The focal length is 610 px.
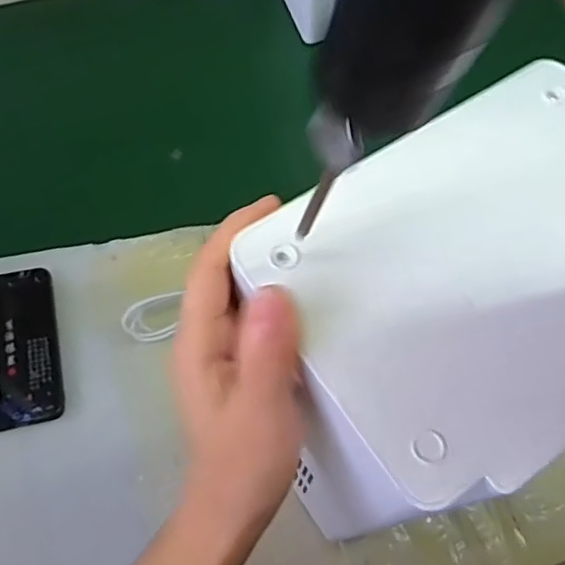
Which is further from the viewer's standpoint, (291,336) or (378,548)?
(378,548)

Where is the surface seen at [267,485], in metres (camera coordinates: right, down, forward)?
(-0.006, 0.086, 0.252)

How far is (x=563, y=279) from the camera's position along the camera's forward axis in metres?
0.24

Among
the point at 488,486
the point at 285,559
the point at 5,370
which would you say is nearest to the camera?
the point at 488,486

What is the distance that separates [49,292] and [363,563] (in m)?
0.40

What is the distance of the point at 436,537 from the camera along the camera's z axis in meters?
0.53

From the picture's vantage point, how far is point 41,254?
0.65 m

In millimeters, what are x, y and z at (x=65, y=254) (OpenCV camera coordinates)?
(-227, -29, 643)

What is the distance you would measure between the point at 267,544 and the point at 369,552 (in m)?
0.09

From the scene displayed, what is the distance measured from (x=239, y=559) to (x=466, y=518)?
33.6cm

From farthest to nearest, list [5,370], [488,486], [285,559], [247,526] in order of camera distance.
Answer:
[5,370] > [285,559] > [247,526] > [488,486]

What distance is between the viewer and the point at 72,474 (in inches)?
21.97

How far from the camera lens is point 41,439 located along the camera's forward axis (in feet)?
1.85

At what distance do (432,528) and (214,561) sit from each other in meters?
0.33

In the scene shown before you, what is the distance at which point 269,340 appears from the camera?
0.753ft

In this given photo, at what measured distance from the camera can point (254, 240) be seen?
0.25 metres

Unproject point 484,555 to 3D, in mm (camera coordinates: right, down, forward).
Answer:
(181, 244, 528)

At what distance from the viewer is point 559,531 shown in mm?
533

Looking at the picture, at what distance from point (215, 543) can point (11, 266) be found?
1.526 feet

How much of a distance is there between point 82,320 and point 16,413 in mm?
105

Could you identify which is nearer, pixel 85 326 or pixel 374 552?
pixel 374 552

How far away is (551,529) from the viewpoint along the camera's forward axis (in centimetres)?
53.3
